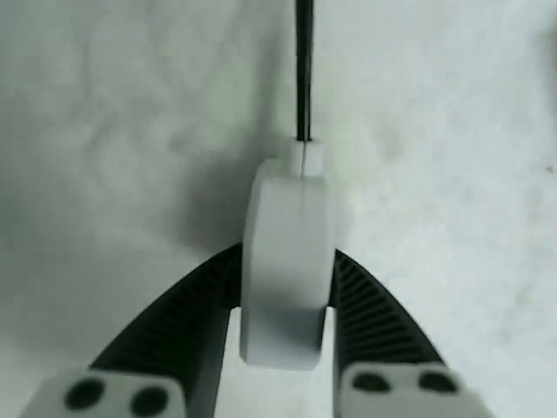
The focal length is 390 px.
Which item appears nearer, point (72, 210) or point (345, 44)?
point (345, 44)

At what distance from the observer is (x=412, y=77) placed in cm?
10.5

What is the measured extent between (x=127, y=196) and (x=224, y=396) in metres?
0.089

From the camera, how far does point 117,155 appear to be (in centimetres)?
11.7

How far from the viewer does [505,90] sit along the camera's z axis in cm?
10.6

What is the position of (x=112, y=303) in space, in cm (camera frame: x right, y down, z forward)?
(-5.7, 3.5, 13.9)

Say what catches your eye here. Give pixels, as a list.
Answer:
- socket [287, 219]

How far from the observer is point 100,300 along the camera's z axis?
0.456ft

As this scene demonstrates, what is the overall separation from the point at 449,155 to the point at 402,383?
0.066m

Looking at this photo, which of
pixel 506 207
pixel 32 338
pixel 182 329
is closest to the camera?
pixel 182 329

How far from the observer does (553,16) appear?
0.098 m

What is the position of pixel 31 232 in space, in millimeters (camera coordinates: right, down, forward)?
(-79, 10, 129)

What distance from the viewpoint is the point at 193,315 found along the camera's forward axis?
98mm

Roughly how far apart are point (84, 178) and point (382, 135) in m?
0.089

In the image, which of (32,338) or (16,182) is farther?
(32,338)

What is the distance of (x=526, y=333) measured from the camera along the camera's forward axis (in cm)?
13.8

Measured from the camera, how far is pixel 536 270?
0.127m
